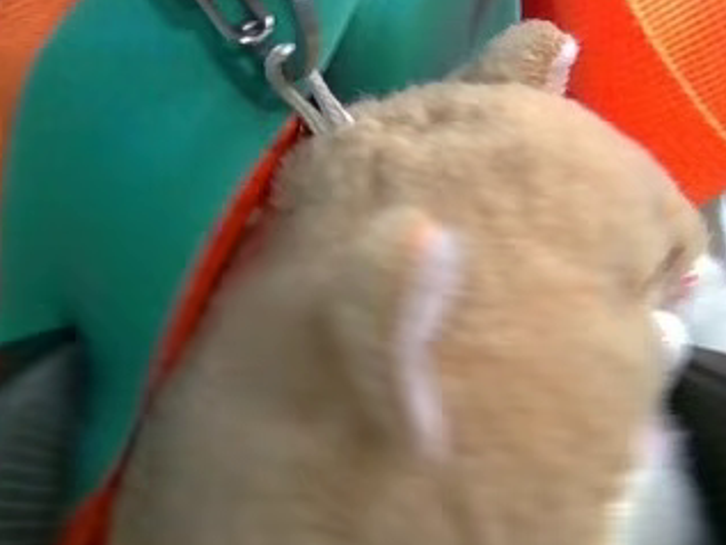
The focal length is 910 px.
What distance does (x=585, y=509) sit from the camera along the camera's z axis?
74 millimetres

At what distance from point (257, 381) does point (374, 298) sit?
0.014 metres

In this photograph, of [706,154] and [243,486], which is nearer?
[243,486]

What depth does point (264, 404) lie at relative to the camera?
7.8 centimetres

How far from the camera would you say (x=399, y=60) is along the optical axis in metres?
0.104

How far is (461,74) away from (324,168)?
2.8cm

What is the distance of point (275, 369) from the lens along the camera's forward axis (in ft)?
0.256

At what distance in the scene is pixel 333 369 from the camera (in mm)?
75

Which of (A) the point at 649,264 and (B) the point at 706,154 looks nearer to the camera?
(A) the point at 649,264

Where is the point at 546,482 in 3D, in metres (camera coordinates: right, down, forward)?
(0.015, 0.017, 0.074)

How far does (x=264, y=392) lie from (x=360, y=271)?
0.045 ft

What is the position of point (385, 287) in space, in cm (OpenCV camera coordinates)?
(0.2, 0.1, 7.4)

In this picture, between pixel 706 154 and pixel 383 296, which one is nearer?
pixel 383 296

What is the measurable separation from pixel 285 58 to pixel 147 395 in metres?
0.035

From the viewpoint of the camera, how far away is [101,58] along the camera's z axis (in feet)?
0.286

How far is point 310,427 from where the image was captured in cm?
7.6

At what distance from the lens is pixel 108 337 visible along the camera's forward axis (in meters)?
0.089

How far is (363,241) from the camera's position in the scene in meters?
0.078

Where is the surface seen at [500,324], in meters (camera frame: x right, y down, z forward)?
(0.011, 0.004, 0.076)
